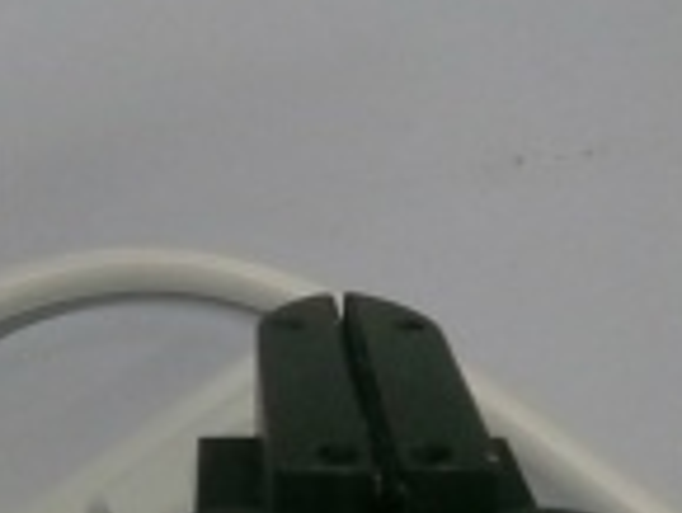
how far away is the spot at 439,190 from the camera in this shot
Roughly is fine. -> The estimated depth of the spot at 439,190 from the camera is 0.19 m.
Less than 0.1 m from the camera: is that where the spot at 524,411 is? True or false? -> false
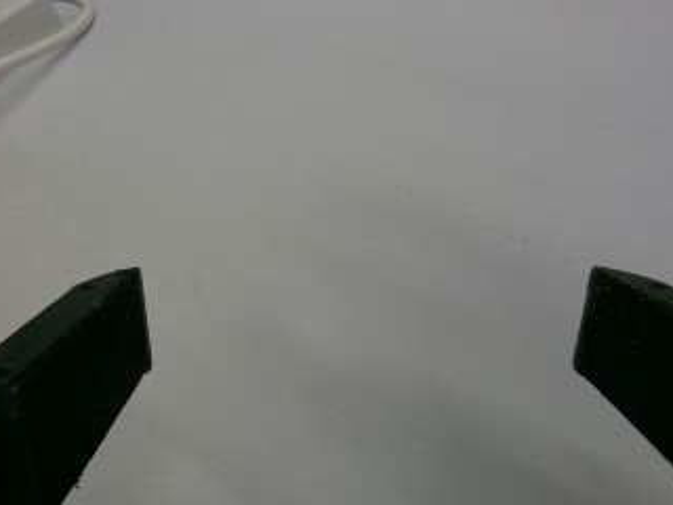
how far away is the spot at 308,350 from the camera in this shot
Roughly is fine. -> The estimated depth of the spot at 308,350 from the camera is 0.14 m.
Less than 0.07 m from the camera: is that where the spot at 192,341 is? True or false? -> false
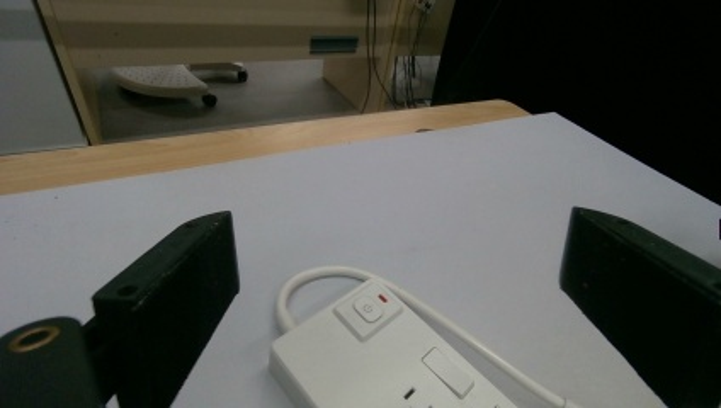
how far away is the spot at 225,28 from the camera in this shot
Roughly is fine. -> The estimated depth of the spot at 225,28 from the camera is 1.25 m.
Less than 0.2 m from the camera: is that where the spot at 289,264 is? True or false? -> false
